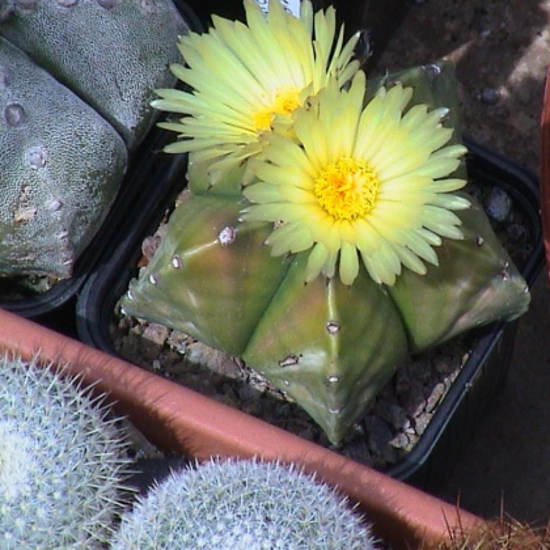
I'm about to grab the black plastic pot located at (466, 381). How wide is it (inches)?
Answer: around 3.4 in
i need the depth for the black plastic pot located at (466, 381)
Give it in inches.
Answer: around 16.4 in
